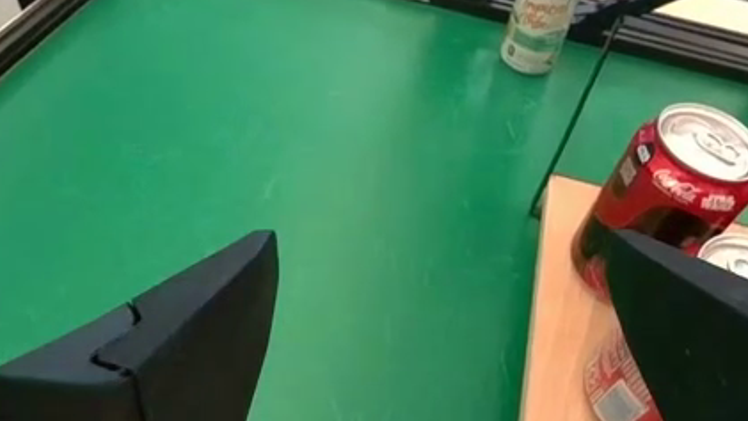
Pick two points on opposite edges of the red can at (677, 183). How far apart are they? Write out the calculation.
Actual size ≈ 12.8 cm
Edge pixels: (583, 278), (738, 122)
Size in pixels = √((738 - 583)² + (278 - 122)²) = 220 px
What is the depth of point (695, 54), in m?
0.624
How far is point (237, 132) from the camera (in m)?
0.484
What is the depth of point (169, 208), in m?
0.425
